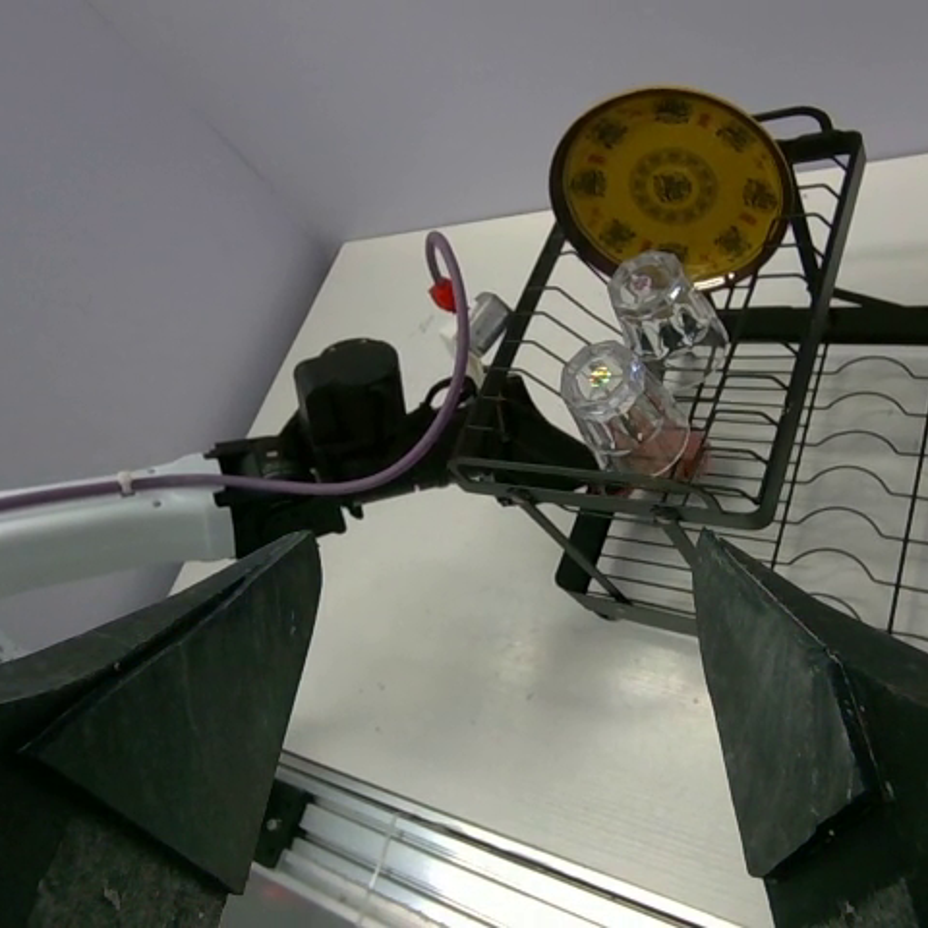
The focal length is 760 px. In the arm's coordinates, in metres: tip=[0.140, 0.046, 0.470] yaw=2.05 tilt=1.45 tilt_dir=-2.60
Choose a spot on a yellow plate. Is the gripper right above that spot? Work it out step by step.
Yellow plate: pixel (662, 169)
Spot straight below the gripper: (856, 821)
Error right in the image ~ -0.003 m
Error up in the image ~ 0.340 m
Image right, in the arm's axes = (cos(yaw), sin(yaw)) = (cos(2.05), sin(2.05)) = (-0.461, 0.887)
Image up, in the arm's axes = (-sin(yaw), cos(yaw)) = (-0.887, -0.461)
Move = error right * image right + error up * image up = -0.003 * (-0.461, 0.887) + 0.340 * (-0.887, -0.461) = (-0.300, -0.159) m
Goal = tip + move = (0.140, 0.046) + (-0.300, -0.159) = (-0.160, -0.113) m
Length of the move = sqrt((-0.300)**2 + (-0.159)**2) = 0.340 m
Lined up (within 0.02 m)? 0.340 >= 0.02, so no
